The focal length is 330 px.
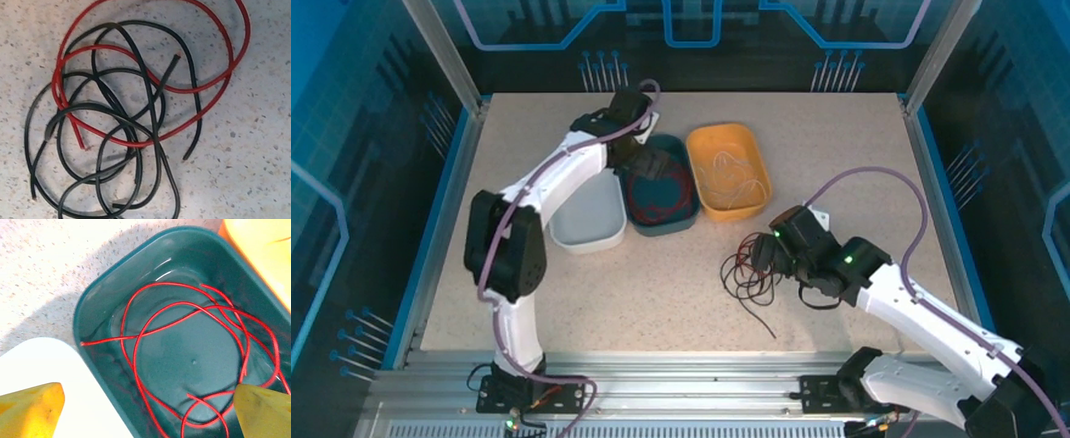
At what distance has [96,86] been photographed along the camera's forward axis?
237mm

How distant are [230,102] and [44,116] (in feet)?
0.446

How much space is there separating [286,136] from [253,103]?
0.029 metres

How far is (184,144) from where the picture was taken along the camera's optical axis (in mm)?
224

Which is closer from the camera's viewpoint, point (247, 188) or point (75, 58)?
point (247, 188)

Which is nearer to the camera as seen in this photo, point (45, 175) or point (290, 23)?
point (290, 23)

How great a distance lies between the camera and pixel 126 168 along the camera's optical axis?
232 millimetres

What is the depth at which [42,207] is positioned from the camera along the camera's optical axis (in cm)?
24.3

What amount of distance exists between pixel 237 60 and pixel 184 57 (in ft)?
0.120

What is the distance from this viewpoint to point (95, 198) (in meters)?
0.235

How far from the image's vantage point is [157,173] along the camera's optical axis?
214mm

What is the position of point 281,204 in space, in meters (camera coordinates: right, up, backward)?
(0.087, -0.060, -0.211)

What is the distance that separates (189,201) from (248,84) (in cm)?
8.7

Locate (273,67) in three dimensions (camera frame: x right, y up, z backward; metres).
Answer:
(0.084, 0.027, -0.213)

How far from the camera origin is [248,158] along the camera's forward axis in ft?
0.706

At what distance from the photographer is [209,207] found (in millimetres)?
219

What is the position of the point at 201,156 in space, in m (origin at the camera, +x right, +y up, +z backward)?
(0.038, -0.032, -0.221)

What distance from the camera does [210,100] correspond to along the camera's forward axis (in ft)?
0.724

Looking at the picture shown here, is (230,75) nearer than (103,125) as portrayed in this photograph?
Yes

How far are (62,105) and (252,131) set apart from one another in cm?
13.2

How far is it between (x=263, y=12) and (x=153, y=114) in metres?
0.100
